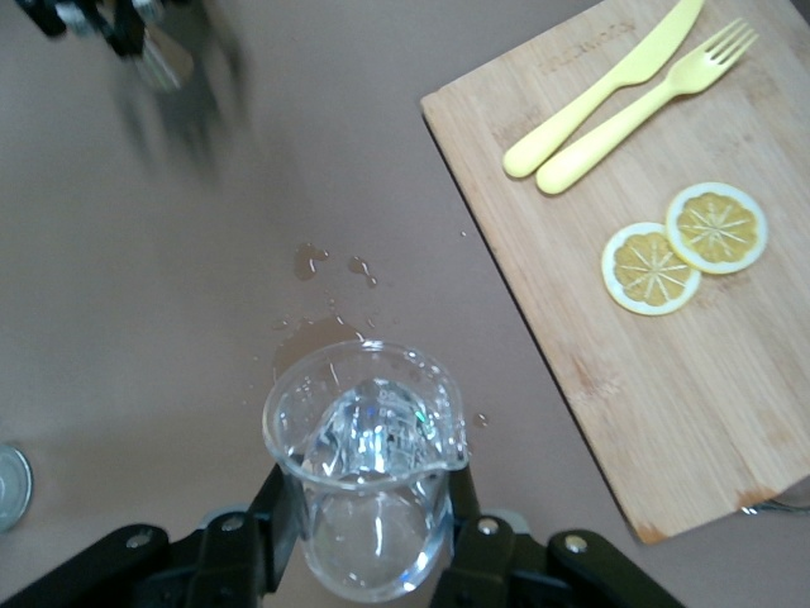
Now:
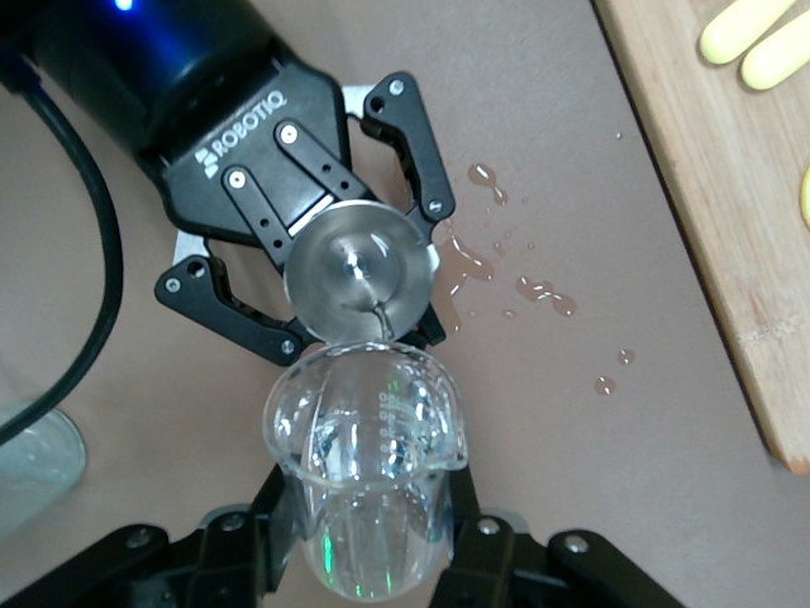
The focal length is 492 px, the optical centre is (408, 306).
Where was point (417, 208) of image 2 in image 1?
moved
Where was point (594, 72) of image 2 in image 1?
[440, 190]
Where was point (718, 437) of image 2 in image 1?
[576, 505]
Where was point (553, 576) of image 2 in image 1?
on the gripper
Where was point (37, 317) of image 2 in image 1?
[27, 374]
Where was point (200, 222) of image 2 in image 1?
moved
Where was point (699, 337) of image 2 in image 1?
[545, 402]
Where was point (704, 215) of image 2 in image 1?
[524, 290]
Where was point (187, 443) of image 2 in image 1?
[113, 489]
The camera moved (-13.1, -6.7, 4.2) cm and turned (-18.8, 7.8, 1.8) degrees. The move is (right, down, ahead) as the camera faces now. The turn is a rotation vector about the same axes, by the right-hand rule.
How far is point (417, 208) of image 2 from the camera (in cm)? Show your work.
In image 1: it moved, so can't triangulate
Depth ≈ 17.1 cm
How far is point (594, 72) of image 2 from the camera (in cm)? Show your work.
In image 1: (440, 190)
Lens distortion: small
Without the rotation = (440, 190) rotated by (18.8, -7.8, -1.8) degrees = (365, -3)
Parallax in x = 365 - 594 = -229 px
Pixels from centre = 365 - 408 = -43 px
Depth = (focal length × move right - pixels from centre × move ahead) / parallax = (492 × (-13.1) - (-43) × 4.2) / (-229) = (-6445.2 - (-180.6)) / (-229) = -6264.6 / (-229) = 27.4 cm
